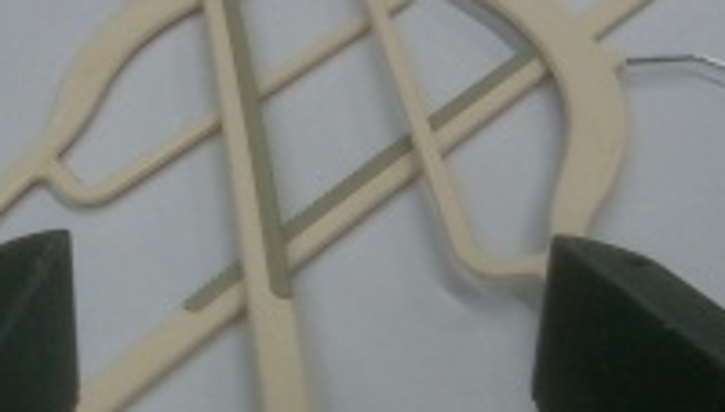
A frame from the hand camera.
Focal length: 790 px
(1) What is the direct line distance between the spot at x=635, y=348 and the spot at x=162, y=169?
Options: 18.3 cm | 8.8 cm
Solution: 18.3 cm
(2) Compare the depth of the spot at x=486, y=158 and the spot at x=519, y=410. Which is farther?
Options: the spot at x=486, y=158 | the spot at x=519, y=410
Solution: the spot at x=486, y=158
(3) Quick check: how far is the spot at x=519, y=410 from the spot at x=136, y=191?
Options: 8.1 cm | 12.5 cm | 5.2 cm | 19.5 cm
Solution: 12.5 cm
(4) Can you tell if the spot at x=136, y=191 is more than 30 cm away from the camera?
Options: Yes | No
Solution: No
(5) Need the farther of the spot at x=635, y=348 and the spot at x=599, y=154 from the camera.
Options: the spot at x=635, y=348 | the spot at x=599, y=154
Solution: the spot at x=599, y=154
